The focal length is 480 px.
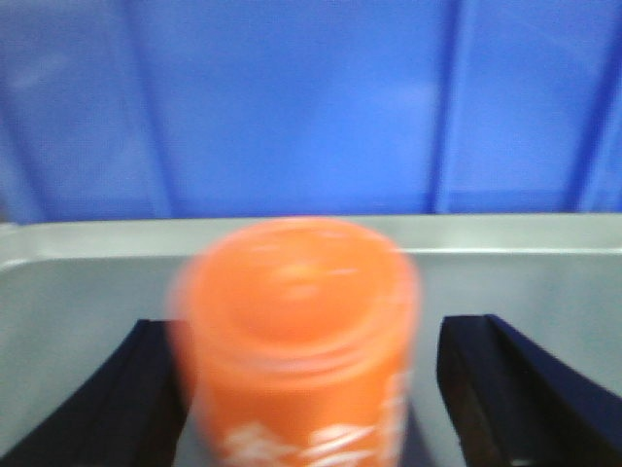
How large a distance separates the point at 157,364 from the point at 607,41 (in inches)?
8.29

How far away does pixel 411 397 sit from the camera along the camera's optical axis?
0.559ft

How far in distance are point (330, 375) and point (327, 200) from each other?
17.6 centimetres

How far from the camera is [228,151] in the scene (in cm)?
24.0

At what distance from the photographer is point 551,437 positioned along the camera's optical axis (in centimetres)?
7.0

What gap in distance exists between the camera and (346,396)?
83 mm

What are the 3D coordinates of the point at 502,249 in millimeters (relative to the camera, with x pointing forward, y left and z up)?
(240, -95, -16)

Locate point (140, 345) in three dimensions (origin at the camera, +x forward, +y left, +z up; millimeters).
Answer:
(91, 32, -24)

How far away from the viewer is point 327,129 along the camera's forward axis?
0.23m

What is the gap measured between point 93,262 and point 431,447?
0.18 metres

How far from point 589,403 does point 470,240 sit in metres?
0.18

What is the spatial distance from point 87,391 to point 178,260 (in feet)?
0.55

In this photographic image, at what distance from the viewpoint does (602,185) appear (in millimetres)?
235

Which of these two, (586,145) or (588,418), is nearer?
(588,418)

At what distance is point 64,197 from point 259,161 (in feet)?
0.35

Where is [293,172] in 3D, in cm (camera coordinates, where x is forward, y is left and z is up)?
(24.5, 0.9, 2.3)

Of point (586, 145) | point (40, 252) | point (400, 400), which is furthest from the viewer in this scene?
point (40, 252)

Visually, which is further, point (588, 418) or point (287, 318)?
point (287, 318)

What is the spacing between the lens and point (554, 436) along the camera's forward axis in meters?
0.07

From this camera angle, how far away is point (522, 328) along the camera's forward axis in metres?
0.20

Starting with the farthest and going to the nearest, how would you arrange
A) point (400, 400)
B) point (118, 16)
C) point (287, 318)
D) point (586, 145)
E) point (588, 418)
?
point (586, 145) > point (118, 16) > point (400, 400) > point (287, 318) > point (588, 418)

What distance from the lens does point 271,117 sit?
23.0 centimetres

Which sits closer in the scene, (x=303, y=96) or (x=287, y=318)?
(x=287, y=318)
